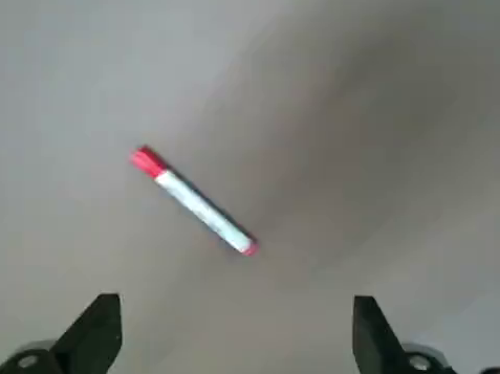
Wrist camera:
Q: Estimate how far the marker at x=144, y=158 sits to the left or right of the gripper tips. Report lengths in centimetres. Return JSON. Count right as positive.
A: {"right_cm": -9.9}
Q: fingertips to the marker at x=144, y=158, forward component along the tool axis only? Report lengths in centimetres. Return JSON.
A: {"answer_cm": 21.2}
